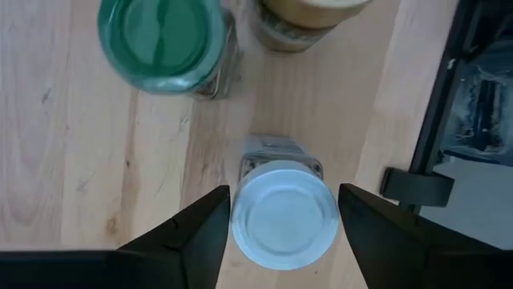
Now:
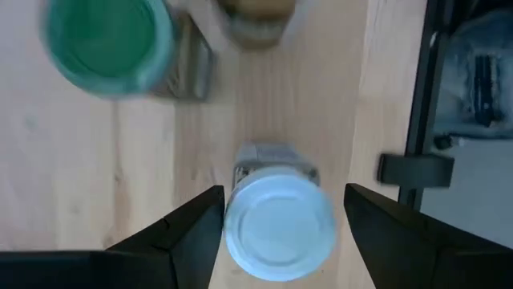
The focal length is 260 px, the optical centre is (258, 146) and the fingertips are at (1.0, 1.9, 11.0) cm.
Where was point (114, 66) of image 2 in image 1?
[161, 63]
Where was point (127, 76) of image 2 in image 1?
[172, 77]
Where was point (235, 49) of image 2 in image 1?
[259, 47]
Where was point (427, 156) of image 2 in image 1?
[429, 174]
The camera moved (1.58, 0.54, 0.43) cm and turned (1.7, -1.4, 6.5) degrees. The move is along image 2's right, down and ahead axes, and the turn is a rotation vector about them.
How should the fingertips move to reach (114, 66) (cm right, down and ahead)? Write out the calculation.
Same point in image 1: (161, 63)
Lens distortion: small
Corrected for the turn = (161, 63) rotated by (-1.7, 1.4, -6.5) degrees = (161, 83)
Shift in x = 161 - 114 = 47 px
Pixels from centre = 161 - 258 = -97 px
Depth = (focal length × move right - pixels from centre × move ahead) / shift = (260 × 1.58 - (-97) × 0.43) / 47 = (410.8 - (-41.71)) / 47 = 452.51 / 47 = 9.6 cm
Right of the camera = (x - centre x) × depth / focal length = (114 - 258) × 9.6 / 260 = -5.3 cm
Down from the camera = (y - centre y) × depth / focal length = (66 - 146) × 9.6 / 260 = -3.0 cm
From the fingertips = (right, down, depth) - fingertips = (-5.3, -3.0, 9.6) - (1.0, 1.9, 11.0) = (-6.3, -4.9, -1.4) cm
Would the fingertips close on that exact spot? no
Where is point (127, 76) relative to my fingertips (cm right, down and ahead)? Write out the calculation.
Same point in image 1: (172, 77)
Lens distortion: small
Corrected for the turn = (172, 77) rotated by (-1.7, 1.4, -6.5) degrees = (173, 95)
Shift in x = 173 - 127 = 46 px
Pixels from centre = 173 - 258 = -85 px
Depth = (focal length × move right - pixels from centre × move ahead) / shift = (260 × 1.58 - (-85) × 0.43) / 46 = (410.8 - (-36.55)) / 46 = 447.35 / 46 = 9.7 cm
Right of the camera = (x - centre x) × depth / focal length = (127 - 258) × 9.7 / 260 = -4.9 cm
Down from the camera = (y - centre y) × depth / focal length = (76 - 146) × 9.7 / 260 = -2.6 cm
From the fingertips = (right, down, depth) - fingertips = (-4.9, -2.6, 9.7) - (1.0, 1.9, 11.0) = (-5.9, -4.5, -1.3) cm
Would the fingertips close on that exact spot? no
